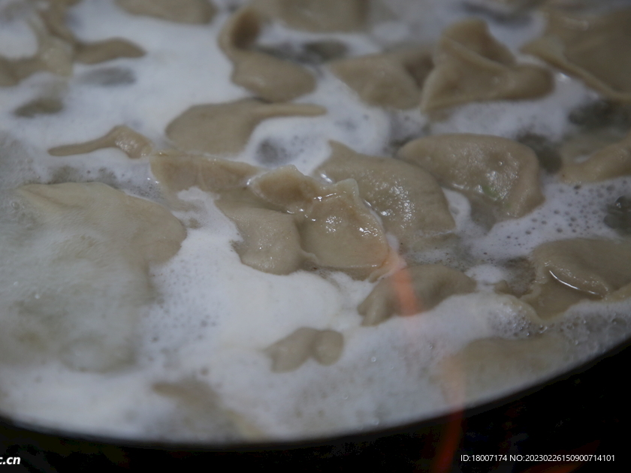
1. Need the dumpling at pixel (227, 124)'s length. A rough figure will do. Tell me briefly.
7 centimetres end to end.
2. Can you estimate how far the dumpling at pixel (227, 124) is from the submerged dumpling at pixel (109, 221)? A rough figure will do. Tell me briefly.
Estimated: 7 centimetres.
